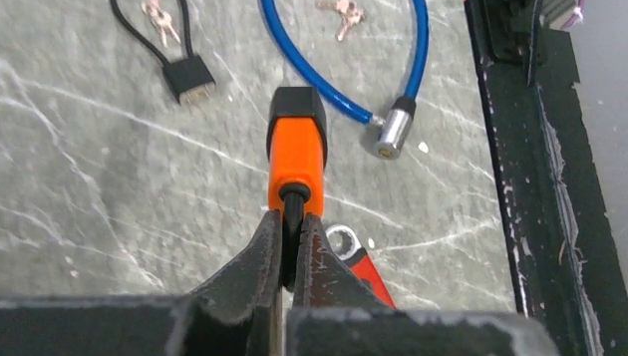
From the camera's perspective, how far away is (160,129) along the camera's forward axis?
0.348 metres

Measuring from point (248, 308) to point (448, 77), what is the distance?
0.411m

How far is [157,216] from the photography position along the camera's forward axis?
0.330 metres

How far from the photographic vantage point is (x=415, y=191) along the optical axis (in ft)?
1.280

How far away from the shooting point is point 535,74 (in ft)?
1.489

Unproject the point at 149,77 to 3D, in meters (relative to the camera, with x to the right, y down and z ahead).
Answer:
(-0.138, -0.084, 0.357)

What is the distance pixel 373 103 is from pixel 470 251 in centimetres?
16.2

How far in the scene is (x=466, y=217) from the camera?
396mm

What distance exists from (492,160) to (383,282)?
173mm

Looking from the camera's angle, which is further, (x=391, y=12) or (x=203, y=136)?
(x=391, y=12)

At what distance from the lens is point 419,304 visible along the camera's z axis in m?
0.363

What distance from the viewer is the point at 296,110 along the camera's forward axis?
0.156 m

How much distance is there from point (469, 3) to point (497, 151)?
173mm

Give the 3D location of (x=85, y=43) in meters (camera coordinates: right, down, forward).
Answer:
(-0.189, -0.111, 0.351)

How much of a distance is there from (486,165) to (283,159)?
0.325 metres

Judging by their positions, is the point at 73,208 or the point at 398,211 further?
the point at 398,211

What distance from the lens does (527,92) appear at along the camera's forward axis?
1.479ft

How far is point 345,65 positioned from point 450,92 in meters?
0.111

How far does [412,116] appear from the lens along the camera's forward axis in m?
0.385

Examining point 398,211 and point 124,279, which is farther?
point 398,211

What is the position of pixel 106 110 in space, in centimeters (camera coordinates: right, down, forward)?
(-16.6, -5.4, 34.1)

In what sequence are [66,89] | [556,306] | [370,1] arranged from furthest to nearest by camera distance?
[370,1] → [556,306] → [66,89]

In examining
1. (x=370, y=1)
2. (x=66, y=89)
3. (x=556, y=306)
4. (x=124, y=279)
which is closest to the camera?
(x=124, y=279)
